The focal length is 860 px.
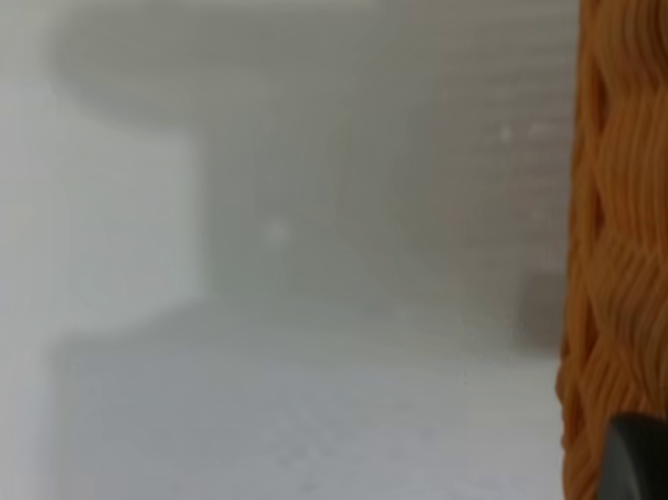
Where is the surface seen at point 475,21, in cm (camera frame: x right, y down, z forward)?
(3.6, -5.8, 22.1)

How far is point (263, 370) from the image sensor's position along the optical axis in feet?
0.734

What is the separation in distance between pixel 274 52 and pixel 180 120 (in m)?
0.029

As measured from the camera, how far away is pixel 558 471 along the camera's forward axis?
0.236 metres

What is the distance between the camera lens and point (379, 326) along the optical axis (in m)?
0.226

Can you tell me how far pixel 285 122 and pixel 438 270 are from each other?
0.055 metres

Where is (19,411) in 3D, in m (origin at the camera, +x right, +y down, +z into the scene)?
(-0.078, 0.040, 0.217)

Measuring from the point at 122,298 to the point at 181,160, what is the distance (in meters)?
0.038

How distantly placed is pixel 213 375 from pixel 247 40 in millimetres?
84

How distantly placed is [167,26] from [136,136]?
0.027 meters

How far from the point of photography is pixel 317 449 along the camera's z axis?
0.748ft

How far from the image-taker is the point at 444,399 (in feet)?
0.757

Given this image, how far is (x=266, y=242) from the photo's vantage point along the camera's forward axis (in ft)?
0.723

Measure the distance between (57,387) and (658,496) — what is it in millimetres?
159

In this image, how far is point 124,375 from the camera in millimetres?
219

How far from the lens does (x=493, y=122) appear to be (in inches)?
8.84

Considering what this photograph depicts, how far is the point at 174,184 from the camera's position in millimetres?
216

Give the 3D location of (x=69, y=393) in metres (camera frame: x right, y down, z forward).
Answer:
(-0.066, 0.036, 0.218)
